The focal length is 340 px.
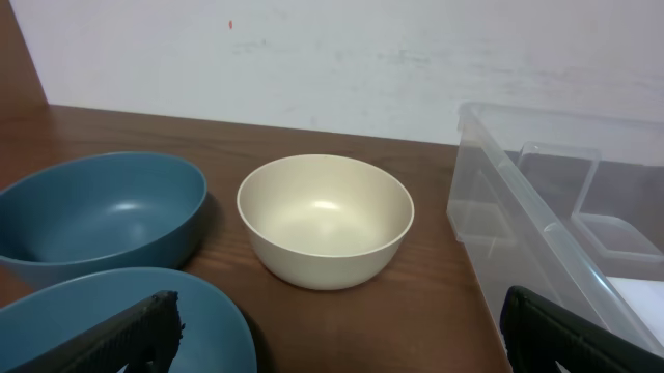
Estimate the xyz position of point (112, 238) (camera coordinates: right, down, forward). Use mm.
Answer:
(-216, 50, 325)

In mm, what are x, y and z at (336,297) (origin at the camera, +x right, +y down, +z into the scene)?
(2, 98, 297)

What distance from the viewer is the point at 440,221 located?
1.349 feet

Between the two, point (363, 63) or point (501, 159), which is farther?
point (363, 63)

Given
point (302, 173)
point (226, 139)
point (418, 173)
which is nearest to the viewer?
point (302, 173)

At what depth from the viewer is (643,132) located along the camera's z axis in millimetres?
382

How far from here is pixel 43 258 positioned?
287 mm

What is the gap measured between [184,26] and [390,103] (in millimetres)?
357

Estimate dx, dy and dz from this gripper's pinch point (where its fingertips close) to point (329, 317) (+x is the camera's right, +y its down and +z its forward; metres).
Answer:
(-0.003, 0.075, 0.184)

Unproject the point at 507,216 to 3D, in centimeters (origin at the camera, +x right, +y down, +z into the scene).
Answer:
(12.5, 2.1, 24.2)

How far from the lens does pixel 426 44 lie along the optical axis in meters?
0.525

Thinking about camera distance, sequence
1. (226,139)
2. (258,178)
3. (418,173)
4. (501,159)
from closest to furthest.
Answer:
(501,159), (258,178), (418,173), (226,139)

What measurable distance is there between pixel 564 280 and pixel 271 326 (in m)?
0.203

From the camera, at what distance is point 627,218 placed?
1.381 ft

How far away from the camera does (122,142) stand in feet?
1.676

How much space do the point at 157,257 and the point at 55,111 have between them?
20.45 inches

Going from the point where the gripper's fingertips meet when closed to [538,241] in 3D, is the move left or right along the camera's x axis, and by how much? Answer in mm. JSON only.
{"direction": "right", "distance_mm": 120}

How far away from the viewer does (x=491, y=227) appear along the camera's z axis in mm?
276

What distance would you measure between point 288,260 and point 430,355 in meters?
0.131

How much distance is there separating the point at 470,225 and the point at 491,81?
32.8cm

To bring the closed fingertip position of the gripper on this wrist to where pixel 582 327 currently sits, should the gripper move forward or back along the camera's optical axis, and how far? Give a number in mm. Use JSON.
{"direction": "back", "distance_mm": 28}

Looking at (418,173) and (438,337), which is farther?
(418,173)

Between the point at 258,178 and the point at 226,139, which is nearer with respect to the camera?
the point at 258,178

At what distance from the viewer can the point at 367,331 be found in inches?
10.67

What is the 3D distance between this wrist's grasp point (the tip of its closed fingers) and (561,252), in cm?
14.3

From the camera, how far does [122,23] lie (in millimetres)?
534

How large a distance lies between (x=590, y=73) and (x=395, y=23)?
32.3 cm
